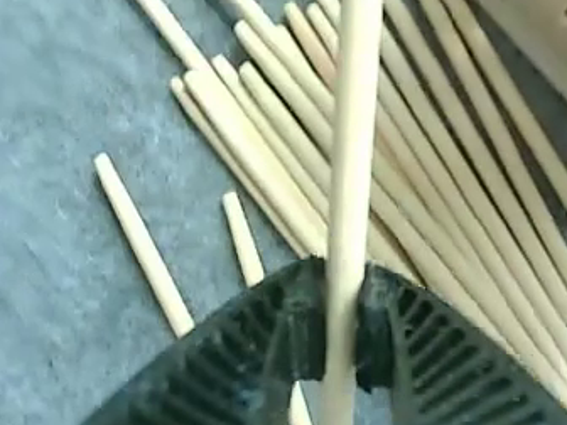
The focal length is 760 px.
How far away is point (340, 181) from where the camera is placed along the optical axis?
119 mm

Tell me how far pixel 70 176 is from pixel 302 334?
134 millimetres

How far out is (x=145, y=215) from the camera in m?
0.229

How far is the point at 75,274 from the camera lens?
0.748 ft

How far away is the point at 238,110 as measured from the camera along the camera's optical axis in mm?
228

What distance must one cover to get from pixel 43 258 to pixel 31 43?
0.064 meters

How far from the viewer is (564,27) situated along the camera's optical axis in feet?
0.655

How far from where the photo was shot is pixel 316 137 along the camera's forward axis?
0.223 metres

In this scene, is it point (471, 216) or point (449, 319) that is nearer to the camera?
point (449, 319)

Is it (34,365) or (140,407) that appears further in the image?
(34,365)

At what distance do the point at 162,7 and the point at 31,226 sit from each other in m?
0.074

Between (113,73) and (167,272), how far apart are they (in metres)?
0.061

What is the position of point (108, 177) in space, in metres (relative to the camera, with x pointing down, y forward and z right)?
(-0.010, 0.228, -0.049)

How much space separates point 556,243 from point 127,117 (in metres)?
0.132

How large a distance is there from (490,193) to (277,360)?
134 mm

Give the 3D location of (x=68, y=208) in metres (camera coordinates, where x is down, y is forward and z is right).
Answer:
(-0.002, 0.230, -0.061)

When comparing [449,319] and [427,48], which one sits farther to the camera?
[427,48]

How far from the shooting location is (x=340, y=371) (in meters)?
0.128

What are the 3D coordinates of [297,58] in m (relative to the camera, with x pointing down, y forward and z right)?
(-0.046, 0.226, 0.004)

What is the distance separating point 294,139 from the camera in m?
0.223

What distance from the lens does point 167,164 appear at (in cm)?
23.0
